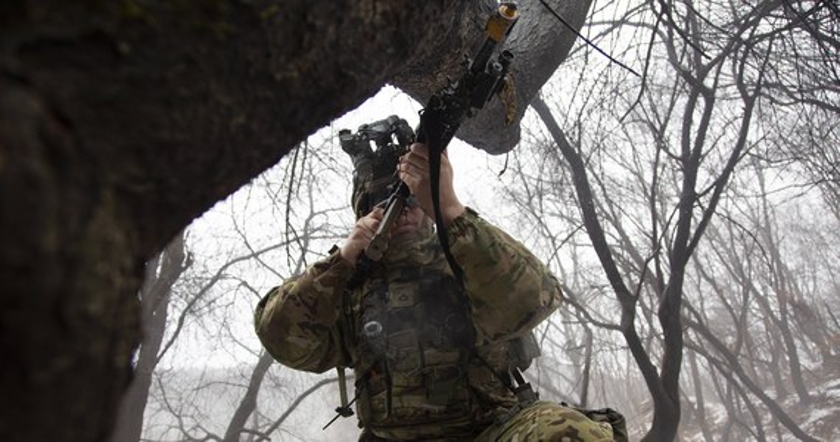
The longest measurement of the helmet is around 0.26m.
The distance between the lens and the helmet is 1.73m.
